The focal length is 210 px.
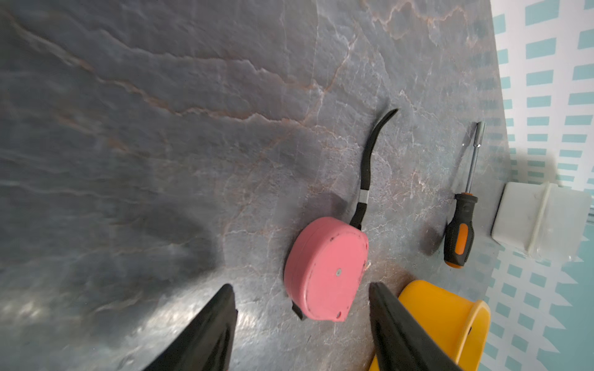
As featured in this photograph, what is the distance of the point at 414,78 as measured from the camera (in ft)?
0.599

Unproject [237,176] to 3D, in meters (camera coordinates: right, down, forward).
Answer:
(-0.031, -0.002, 0.102)

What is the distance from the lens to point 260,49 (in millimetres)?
98

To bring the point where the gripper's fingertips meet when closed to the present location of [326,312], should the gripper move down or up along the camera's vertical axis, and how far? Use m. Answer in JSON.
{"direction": "down", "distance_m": 0.027}

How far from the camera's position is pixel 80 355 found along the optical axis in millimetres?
78

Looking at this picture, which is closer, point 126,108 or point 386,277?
point 126,108

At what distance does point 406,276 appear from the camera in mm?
245

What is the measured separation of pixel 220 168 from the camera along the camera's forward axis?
0.097 metres

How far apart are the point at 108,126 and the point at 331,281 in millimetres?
127

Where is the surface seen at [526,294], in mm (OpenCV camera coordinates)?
(679, 325, 623)

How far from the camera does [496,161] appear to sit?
1.370ft

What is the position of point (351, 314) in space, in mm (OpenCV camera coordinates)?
(46, 114, 187)

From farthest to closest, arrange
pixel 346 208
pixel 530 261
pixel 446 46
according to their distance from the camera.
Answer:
pixel 530 261 > pixel 446 46 > pixel 346 208

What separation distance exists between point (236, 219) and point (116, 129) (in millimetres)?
58

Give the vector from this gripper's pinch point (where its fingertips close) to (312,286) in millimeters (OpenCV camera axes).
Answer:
(7, 6, 22)

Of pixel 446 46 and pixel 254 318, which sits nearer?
pixel 254 318

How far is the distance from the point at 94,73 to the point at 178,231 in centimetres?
6.0

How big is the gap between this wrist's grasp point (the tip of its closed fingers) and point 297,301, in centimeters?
2.8

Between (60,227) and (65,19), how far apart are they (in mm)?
61

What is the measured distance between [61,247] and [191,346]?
2.16 inches

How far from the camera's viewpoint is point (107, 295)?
8.0 centimetres

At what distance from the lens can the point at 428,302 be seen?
21.6 cm

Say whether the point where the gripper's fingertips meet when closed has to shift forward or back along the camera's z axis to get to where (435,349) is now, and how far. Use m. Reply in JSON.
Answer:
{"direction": "back", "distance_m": 0.035}

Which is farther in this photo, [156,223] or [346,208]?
[346,208]

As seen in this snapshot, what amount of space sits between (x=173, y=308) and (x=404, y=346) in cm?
9.6

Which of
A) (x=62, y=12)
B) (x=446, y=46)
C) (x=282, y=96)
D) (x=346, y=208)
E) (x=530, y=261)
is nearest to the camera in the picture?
(x=62, y=12)

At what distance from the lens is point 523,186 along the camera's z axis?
0.487 metres
